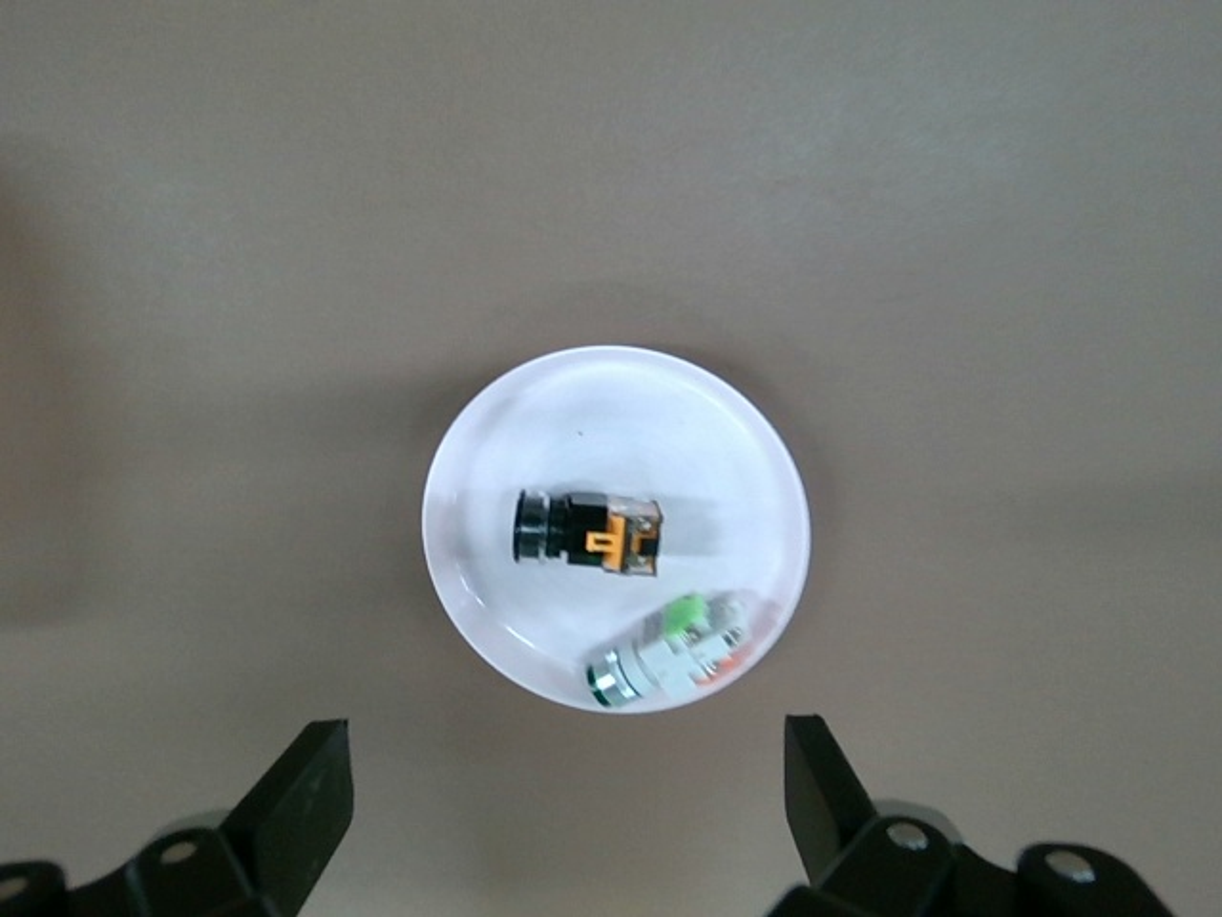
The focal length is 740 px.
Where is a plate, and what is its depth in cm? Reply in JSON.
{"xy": [625, 421], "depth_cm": 35.4}
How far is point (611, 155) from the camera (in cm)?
32.7
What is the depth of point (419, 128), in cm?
33.3
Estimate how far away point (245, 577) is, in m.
0.400
